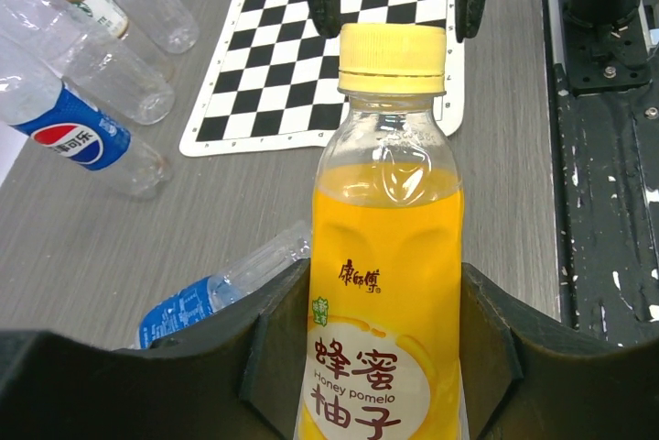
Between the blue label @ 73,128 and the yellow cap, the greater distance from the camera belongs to the blue label.
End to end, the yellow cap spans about 2.9 cm.
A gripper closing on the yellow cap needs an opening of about 1.7 cm.
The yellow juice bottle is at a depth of 12.0 cm.
